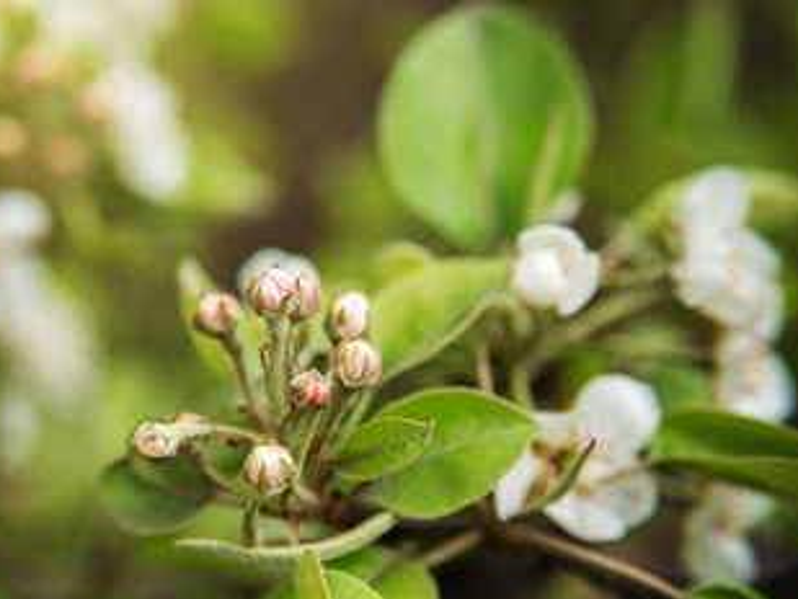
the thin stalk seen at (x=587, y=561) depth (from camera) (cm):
30.5
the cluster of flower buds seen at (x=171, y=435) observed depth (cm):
26.9
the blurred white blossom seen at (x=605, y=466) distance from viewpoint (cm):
30.3
